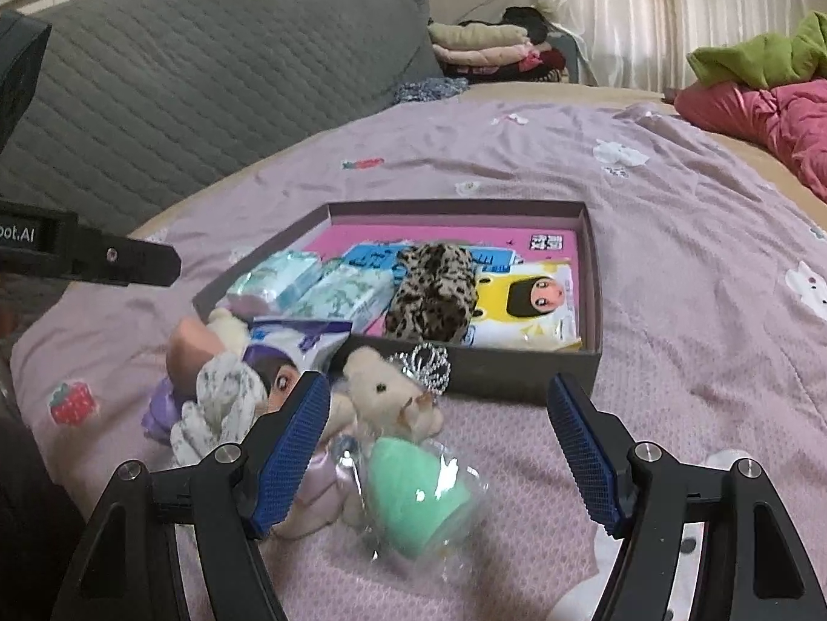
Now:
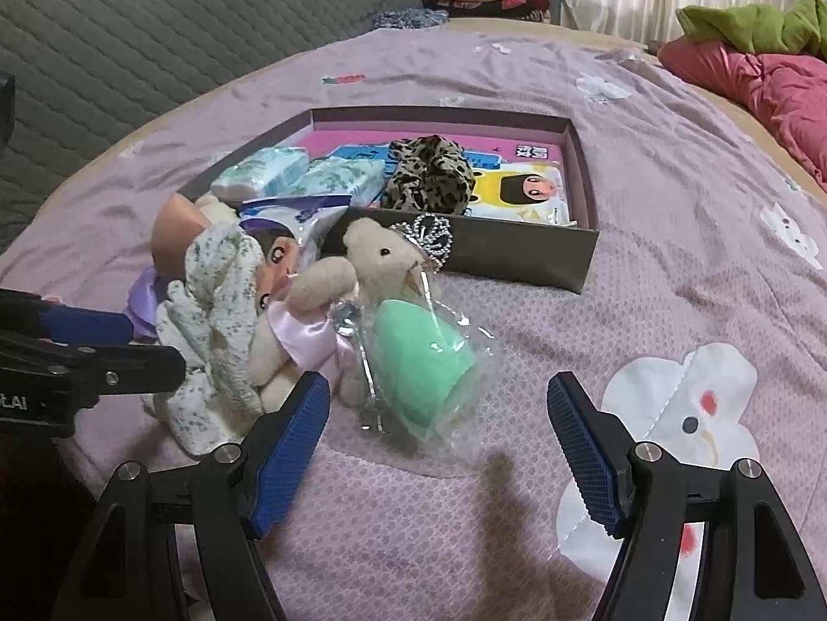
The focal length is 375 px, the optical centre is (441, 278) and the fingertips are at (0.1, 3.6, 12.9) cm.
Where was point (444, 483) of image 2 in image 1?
[433, 603]
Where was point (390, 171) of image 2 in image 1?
[397, 284]
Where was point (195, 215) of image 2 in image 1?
[205, 340]
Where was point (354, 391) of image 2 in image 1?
[353, 514]
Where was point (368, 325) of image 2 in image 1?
[365, 456]
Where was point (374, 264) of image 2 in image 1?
[370, 402]
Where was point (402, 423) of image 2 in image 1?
[395, 551]
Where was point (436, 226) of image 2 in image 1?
[434, 357]
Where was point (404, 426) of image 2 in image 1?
[397, 553]
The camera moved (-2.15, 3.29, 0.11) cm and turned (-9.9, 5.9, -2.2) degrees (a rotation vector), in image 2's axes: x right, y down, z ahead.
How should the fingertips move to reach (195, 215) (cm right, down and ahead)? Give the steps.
In image 1: (205, 340)
Lens distortion: too large to triangulate
Depth ~ 16.1 cm
Right of the camera ~ -12.7 cm
Down from the camera ~ -3.2 cm
Offset = (right, down, depth) - fingertips = (-12.7, -3.2, 16.1) - (0.1, 3.6, 12.9) = (-12.8, -6.8, 3.2) cm
Is that point where the fingertips would close? no
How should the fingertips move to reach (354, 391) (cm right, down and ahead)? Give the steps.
In image 1: (353, 514)
Lens distortion: too large to triangulate
Depth ~ 15.6 cm
Right of the camera ~ -3.8 cm
Down from the camera ~ 5.0 cm
Offset = (right, down, depth) - fingertips = (-3.8, 5.0, 15.6) - (0.1, 3.6, 12.9) = (-3.9, 1.4, 2.7) cm
Is that point where the fingertips would close? no
